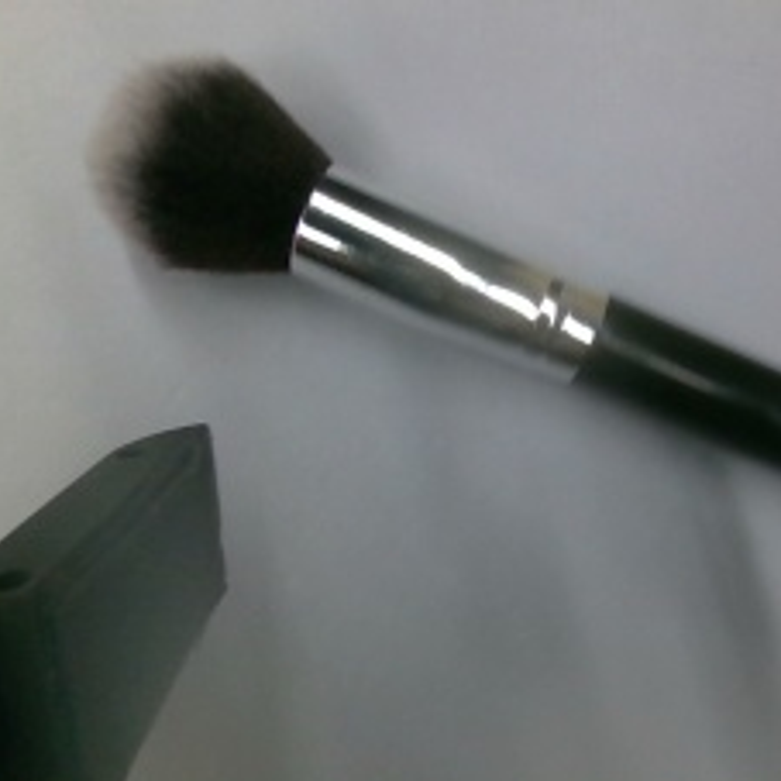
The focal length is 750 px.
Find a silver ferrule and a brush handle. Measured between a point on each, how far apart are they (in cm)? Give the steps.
Silver ferrule: at (373, 249), depth ≈ 12.0 cm
Brush handle: at (651, 362), depth ≈ 12.4 cm
Offset in the image plane ≈ 4.9 cm
Depth offset = 12.4 - 12.0 = 0.4 cm
Total distance = sqrt(offset in the image plane^2 + depth offset^2) = sqrt(4.9^2 + 0.4^2) = 4.9 cm
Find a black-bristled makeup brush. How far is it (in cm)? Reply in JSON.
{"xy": [225, 187], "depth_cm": 11.4}
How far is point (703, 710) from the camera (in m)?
0.142
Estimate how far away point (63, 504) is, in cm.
7.4
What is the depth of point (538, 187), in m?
0.138
